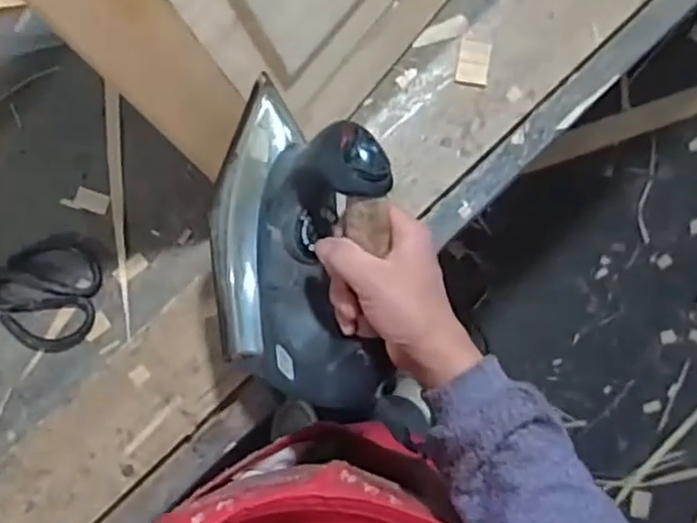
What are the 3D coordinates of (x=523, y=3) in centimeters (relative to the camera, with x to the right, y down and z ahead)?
(17.4, -25.6, 66.6)

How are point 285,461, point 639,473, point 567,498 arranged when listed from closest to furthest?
point 567,498, point 285,461, point 639,473

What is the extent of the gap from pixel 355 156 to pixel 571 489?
248mm

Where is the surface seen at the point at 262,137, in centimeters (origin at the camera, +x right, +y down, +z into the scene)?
(-6.4, -9.3, 50.6)

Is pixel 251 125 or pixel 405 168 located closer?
pixel 251 125

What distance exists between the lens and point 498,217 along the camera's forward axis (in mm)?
1540

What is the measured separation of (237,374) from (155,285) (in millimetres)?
121

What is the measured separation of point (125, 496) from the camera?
0.621 m

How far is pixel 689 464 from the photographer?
1.528 metres

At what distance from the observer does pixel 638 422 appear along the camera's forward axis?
1.514 metres

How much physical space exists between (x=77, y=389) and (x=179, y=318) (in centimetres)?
11.8

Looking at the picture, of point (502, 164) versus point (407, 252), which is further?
point (502, 164)

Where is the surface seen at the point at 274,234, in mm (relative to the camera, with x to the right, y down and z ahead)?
(-54, -20, 495)

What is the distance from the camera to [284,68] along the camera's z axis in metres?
0.552

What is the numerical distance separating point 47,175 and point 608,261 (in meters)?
1.275

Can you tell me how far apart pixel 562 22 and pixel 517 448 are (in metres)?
0.452

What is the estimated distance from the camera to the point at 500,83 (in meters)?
0.661

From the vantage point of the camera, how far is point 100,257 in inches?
25.79

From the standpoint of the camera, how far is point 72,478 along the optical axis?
0.617 meters

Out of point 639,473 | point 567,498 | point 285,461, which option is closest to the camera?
point 567,498

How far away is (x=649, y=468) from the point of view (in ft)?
4.939

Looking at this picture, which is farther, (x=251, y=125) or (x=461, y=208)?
(x=461, y=208)

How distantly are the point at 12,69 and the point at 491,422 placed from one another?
1.884 feet
